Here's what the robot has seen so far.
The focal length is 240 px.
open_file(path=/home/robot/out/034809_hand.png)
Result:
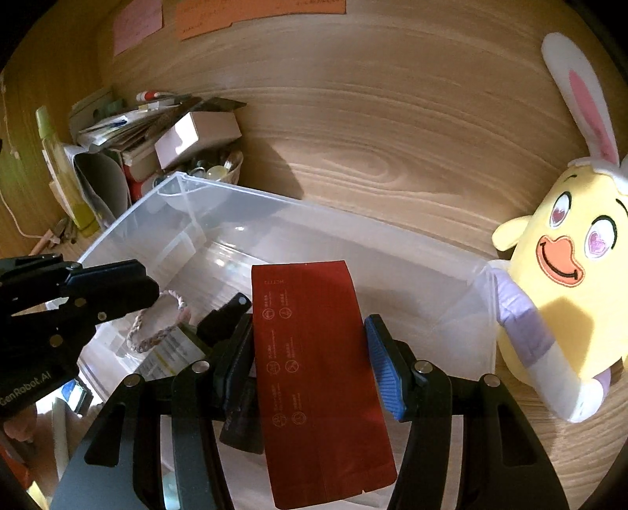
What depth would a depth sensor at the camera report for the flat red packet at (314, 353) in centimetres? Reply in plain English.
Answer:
Close to 10.4 cm.
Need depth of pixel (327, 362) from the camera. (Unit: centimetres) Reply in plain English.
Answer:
Pixel (327, 362) sits about 10.2 cm away.
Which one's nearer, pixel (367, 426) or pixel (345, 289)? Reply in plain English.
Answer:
Pretty sure it's pixel (367, 426).
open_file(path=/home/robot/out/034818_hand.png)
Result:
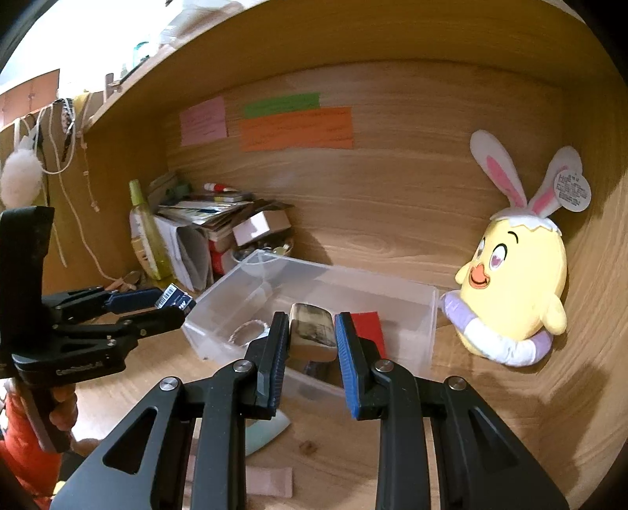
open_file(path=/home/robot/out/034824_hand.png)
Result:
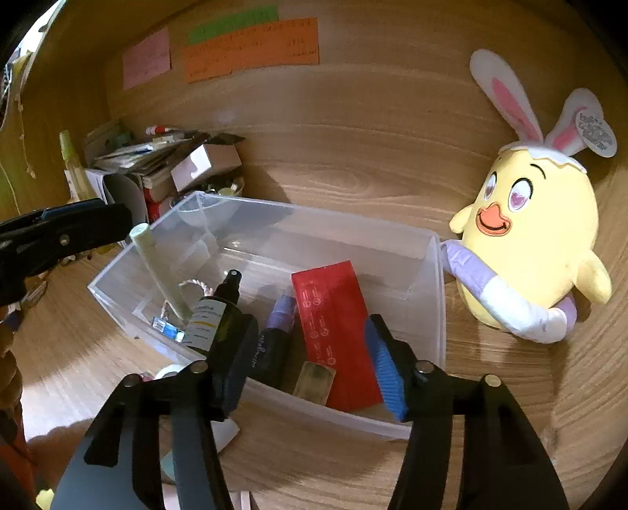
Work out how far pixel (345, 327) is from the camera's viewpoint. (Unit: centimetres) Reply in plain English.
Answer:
Depth: 18.5 cm.
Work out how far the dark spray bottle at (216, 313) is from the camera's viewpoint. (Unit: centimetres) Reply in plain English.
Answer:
About 16.6 cm from the camera.
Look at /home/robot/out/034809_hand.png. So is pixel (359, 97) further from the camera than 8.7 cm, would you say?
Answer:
Yes.
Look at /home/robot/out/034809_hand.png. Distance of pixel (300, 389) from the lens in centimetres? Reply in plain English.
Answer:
I'd say 9.3 cm.
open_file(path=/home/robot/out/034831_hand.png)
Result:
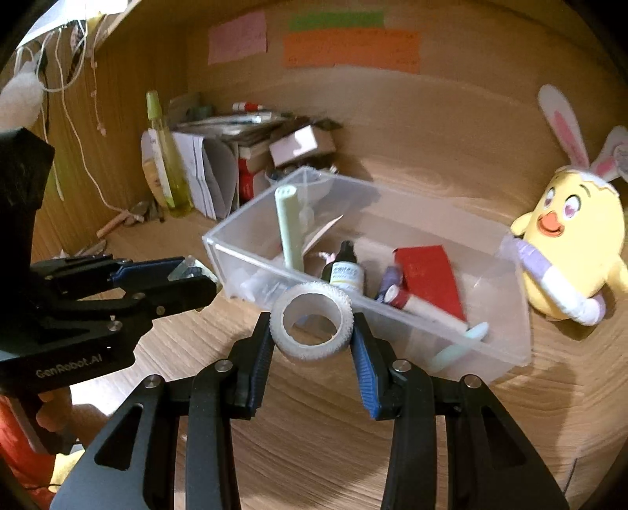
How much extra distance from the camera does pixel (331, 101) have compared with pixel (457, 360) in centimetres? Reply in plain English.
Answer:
It's 17.6 cm deeper.
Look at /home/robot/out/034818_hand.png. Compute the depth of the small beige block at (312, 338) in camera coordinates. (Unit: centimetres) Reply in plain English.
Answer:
I'd say 11.8 cm.
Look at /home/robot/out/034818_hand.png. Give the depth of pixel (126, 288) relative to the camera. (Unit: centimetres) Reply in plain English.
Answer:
41.1 cm, roughly.
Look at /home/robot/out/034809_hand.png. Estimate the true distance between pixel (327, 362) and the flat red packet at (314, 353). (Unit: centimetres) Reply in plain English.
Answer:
My estimate is 0.7 cm.
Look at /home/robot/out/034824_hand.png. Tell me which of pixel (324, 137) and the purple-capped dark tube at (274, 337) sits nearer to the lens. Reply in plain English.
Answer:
Looks like the purple-capped dark tube at (274, 337).
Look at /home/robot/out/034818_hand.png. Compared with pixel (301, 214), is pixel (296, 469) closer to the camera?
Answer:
Yes.
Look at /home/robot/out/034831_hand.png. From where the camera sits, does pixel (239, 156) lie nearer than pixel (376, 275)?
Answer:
No.
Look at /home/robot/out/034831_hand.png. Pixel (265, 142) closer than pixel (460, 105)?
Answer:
No.
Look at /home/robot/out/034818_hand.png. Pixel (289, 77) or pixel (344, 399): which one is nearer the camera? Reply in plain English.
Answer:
pixel (344, 399)
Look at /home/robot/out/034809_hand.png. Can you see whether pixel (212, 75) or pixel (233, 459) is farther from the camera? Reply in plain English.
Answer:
Pixel (212, 75) is further away.
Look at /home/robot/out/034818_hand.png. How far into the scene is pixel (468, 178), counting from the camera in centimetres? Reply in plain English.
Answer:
The depth is 26.5 cm.
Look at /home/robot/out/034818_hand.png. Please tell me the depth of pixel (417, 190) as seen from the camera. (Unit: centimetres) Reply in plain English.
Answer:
Looks like 30.9 cm.
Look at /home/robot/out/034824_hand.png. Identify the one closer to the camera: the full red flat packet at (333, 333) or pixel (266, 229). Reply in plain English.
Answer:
The full red flat packet at (333, 333), I think.
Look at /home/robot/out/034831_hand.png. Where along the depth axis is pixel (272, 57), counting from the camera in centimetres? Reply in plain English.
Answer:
Close to 28.8 cm.
